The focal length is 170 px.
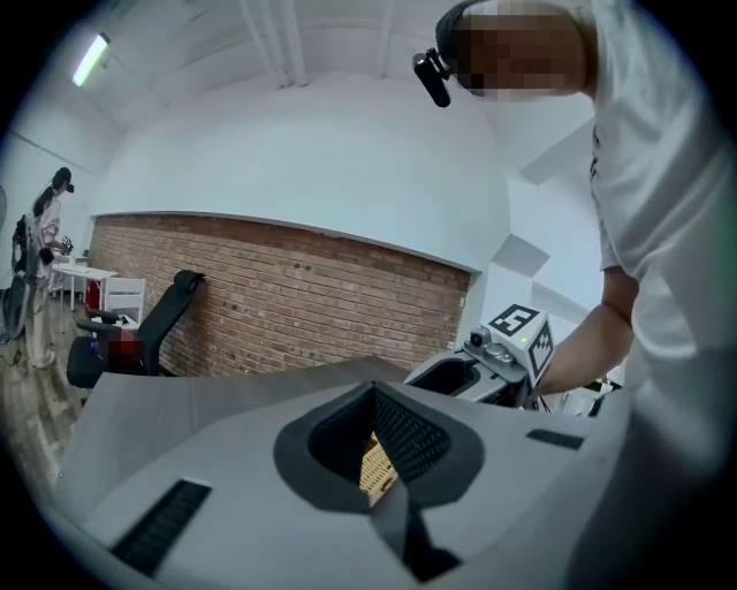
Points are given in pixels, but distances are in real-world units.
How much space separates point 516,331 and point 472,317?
0.95 m

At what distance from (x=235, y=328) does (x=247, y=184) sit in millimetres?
958

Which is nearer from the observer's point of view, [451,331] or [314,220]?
[314,220]

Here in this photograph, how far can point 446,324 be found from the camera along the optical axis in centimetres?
110.4

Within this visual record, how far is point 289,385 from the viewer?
1.741 feet

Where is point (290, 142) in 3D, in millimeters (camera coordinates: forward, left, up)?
(890, 530, 1040)

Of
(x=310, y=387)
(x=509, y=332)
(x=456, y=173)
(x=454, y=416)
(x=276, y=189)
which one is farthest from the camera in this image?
(x=456, y=173)

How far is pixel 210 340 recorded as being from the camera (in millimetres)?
986

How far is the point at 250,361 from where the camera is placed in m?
1.01

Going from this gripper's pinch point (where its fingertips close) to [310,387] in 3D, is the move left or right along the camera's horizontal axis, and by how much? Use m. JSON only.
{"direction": "left", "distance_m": 0.214}

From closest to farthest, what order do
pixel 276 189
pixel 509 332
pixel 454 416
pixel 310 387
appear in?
1. pixel 454 416
2. pixel 509 332
3. pixel 310 387
4. pixel 276 189

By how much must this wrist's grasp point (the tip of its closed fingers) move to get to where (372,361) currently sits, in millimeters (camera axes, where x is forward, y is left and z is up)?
(845, -11, -320)

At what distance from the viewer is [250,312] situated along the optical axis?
39.83 inches

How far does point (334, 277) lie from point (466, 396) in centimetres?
97.7

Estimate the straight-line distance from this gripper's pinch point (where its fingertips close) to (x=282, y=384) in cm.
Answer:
57.1

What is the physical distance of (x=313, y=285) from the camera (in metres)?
1.04

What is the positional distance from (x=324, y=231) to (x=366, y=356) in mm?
784

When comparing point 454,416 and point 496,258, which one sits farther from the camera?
point 496,258

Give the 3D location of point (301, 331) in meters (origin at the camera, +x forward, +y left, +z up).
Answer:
(1.038, 0.427, -0.223)

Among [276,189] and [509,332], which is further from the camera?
[276,189]

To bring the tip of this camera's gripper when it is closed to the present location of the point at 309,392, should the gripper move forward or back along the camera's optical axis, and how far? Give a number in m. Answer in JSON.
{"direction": "forward", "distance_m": 0.410}

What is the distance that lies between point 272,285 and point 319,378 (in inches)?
27.35

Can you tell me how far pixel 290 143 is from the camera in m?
0.89

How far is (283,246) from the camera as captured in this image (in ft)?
3.36

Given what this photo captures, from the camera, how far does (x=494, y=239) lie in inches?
35.05

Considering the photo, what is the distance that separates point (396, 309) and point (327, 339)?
0.47 m

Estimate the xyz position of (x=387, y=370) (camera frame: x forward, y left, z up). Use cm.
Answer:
(85.3, -9.4, -38.5)
